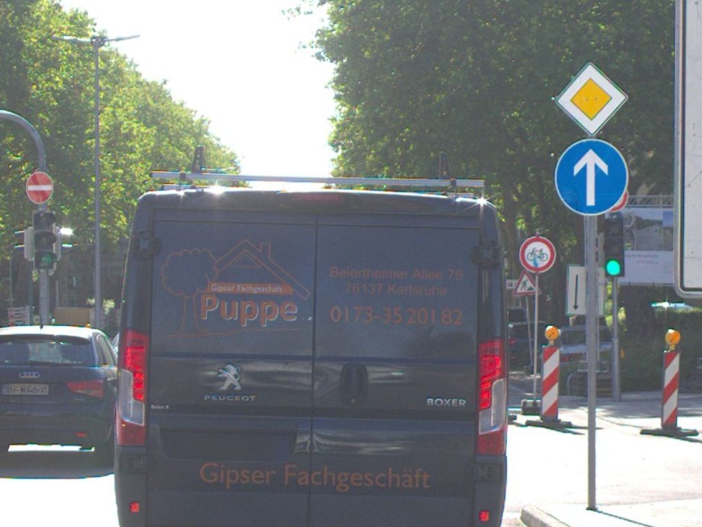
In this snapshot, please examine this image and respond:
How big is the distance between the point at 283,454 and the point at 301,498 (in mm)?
251

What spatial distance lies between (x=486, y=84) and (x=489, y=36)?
1.49m

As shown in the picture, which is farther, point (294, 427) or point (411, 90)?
point (411, 90)

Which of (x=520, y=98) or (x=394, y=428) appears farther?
(x=520, y=98)

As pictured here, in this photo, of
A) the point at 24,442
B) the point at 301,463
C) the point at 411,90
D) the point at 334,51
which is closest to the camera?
the point at 301,463

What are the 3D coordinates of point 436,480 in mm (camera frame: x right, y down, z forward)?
(422, 1073, 12168)

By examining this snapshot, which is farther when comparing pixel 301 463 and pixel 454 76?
pixel 454 76

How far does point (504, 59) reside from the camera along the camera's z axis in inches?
2493

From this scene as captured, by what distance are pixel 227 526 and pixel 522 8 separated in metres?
59.5

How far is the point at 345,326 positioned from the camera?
1221cm

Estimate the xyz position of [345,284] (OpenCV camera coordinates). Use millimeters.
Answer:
(-26, 106, 12231)

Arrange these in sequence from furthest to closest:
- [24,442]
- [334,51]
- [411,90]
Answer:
[334,51] → [411,90] → [24,442]

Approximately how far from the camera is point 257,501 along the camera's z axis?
12202 mm

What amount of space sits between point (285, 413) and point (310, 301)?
573 millimetres

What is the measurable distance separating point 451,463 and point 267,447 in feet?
3.02

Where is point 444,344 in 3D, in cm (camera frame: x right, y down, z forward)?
(47, 40, 1221)

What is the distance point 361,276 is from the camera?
12.2 metres

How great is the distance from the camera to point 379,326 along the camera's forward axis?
12203mm

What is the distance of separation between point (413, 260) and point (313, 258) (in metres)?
0.50

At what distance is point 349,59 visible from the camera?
63.8 metres

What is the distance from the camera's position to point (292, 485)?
40.0ft

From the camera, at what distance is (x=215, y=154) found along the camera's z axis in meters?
12.6

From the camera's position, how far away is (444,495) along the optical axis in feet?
39.9
